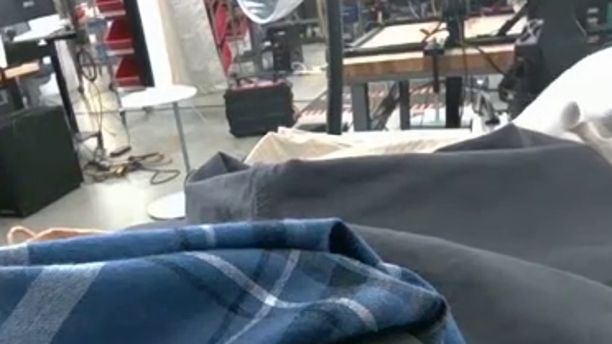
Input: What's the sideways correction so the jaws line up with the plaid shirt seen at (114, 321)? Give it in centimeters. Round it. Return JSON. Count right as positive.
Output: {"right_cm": -4}
